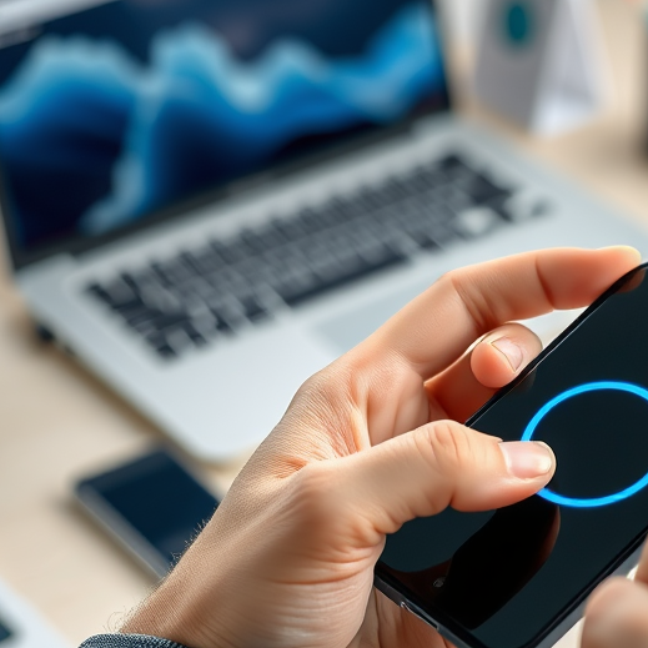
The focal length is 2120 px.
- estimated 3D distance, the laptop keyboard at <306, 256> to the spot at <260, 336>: 0.064 metres
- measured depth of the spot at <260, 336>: 1.053 metres
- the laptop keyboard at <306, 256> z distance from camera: 1.098 metres
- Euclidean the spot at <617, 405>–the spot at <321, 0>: 0.403 metres
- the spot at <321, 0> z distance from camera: 1.131 metres
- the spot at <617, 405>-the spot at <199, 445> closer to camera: The spot at <617, 405>
